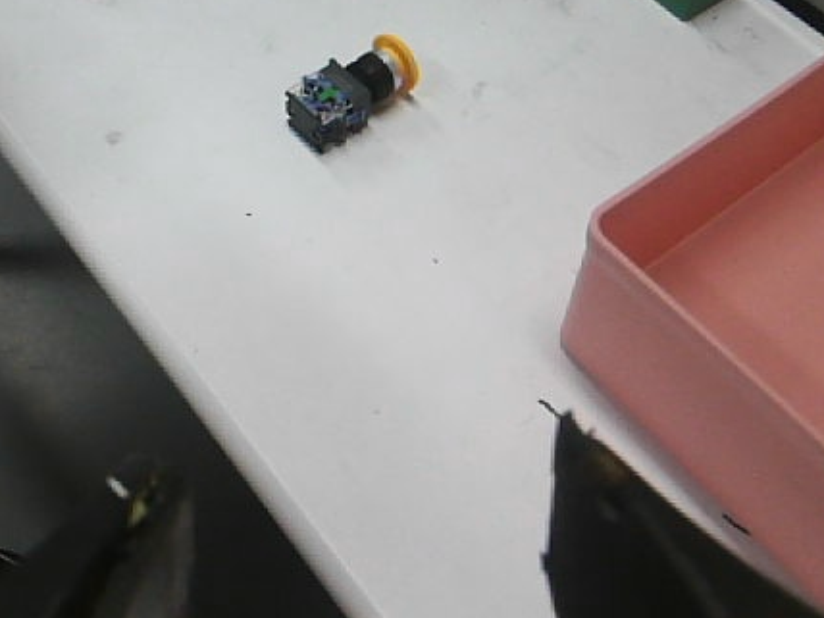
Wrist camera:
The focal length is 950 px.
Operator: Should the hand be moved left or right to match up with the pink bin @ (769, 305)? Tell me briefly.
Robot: Right.
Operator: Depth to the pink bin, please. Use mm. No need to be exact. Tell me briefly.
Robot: It's 503 millimeters away.
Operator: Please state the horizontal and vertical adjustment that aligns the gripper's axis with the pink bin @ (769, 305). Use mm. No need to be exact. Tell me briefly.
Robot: The gripper should go 217 millimeters right and 128 millimeters down.
